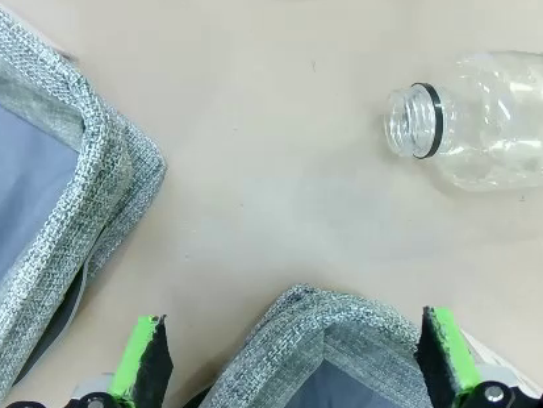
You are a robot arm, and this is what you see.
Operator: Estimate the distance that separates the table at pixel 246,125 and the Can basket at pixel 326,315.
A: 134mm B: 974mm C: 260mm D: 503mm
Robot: A
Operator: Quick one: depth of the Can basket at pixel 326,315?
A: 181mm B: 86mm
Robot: A
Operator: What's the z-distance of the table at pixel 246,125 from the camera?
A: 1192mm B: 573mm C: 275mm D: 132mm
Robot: C
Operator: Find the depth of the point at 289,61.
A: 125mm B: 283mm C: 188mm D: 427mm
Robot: B
